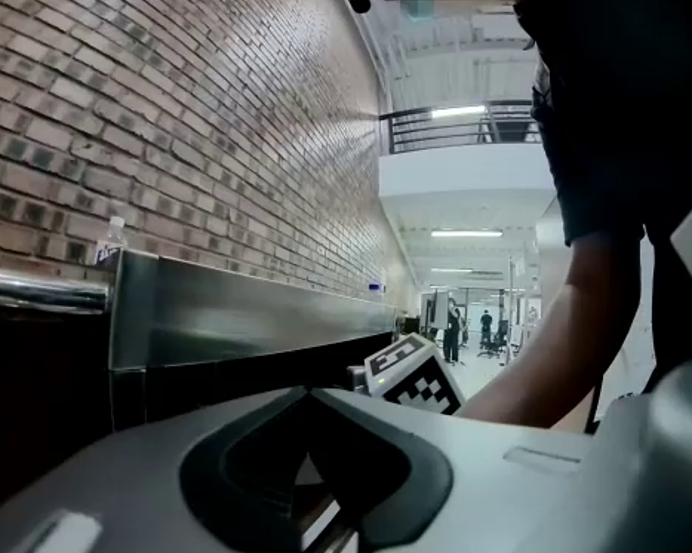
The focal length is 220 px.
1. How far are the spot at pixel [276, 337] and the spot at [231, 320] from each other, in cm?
~6.5 cm.
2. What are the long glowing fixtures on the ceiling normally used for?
They are used to light up the room.
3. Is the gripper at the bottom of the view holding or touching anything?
I can't tell for sure, because the area between the dark gripper parts is hard to make out.
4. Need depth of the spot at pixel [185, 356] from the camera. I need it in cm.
~13.4 cm.
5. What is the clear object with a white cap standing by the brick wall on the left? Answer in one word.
Bottle
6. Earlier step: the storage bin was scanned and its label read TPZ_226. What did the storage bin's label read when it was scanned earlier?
It read TPZ_226.
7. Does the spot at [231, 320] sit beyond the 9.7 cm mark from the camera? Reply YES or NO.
YES.
